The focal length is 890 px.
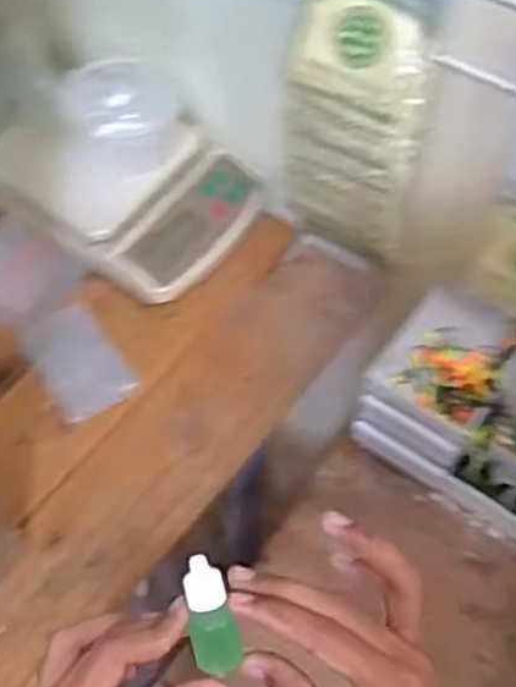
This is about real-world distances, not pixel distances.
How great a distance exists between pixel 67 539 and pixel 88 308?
0.202m

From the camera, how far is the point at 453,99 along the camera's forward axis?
651 millimetres

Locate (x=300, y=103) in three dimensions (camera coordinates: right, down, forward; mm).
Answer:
(29, -170, 653)

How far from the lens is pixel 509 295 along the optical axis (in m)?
0.706

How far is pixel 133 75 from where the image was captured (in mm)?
789

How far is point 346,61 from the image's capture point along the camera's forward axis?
0.615 meters

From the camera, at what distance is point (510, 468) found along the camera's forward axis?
0.736 metres

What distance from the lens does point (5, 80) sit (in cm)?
73.6

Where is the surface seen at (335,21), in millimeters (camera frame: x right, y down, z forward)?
(50, -211, 608)

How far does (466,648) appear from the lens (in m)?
0.700

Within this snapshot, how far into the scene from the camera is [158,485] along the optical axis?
0.660 m

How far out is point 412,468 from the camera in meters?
0.741

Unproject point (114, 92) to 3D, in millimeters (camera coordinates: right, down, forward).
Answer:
(-125, -216, 786)

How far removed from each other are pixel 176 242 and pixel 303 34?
0.201 m
